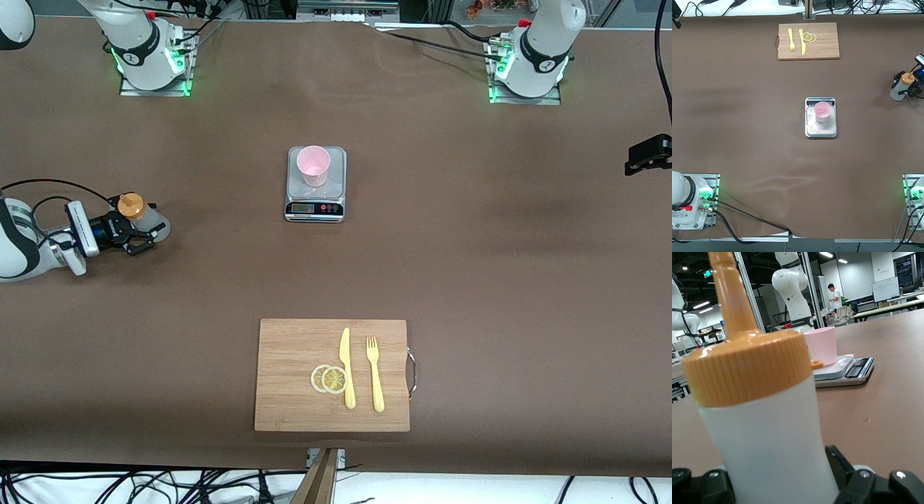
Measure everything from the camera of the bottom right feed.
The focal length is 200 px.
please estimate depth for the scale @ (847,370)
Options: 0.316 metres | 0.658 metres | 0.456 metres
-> 0.456 metres
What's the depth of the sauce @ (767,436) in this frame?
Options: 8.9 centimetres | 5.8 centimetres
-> 8.9 centimetres
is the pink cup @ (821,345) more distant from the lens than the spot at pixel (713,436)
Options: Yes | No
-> Yes
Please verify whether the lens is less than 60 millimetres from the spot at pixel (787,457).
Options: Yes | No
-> No
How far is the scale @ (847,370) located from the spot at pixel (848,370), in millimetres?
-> 8 millimetres
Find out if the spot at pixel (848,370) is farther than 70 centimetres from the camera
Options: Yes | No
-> No
